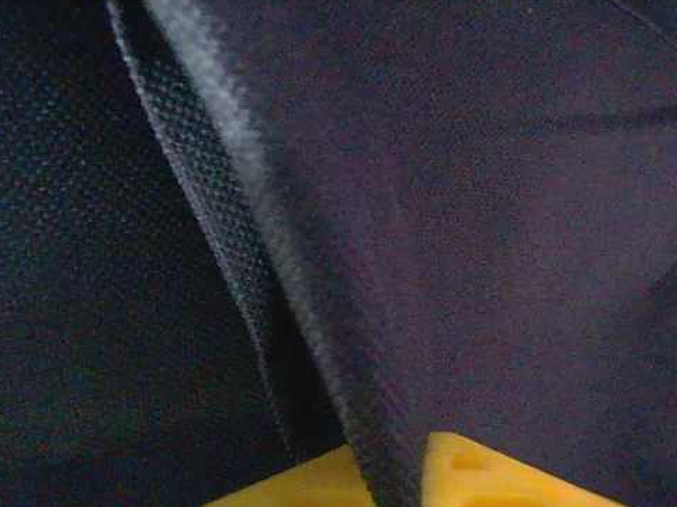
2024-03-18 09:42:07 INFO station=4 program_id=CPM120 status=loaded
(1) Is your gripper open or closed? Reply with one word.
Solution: Closed
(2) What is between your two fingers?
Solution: A fold of dark fabric is between the two yellow fingers.
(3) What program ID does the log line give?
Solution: CPM120
(4) Need the left-right offset of the point seen at <548, 200> wrt the fingertips. Use m.
Solution: right 0.035
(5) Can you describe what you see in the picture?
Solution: A close-up of dark fabric, with a coarse weave on the left and a smoother purplish-grey surface on the right, and a fold of it running down between two yellow gripper fingers.
